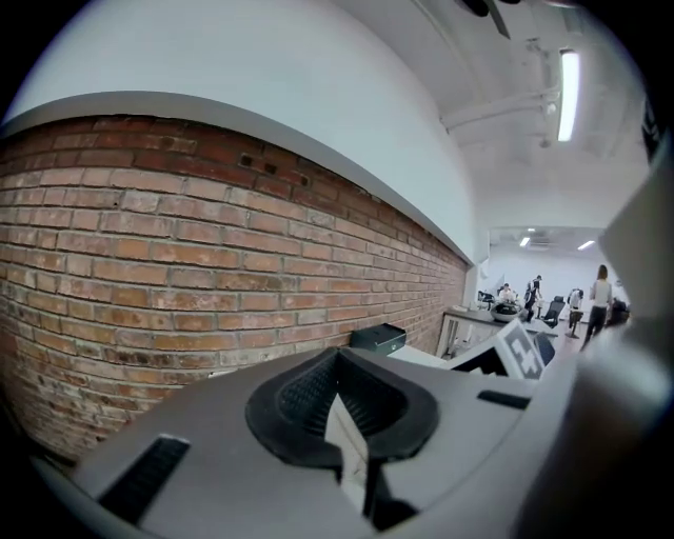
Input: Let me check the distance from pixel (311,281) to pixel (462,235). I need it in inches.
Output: 66.8 in
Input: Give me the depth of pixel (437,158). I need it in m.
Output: 0.934 m
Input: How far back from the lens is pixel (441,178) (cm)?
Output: 96.5 cm
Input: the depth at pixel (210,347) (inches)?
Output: 13.9 in
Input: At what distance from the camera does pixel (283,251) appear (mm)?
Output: 478 mm
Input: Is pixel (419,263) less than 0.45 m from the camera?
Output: no
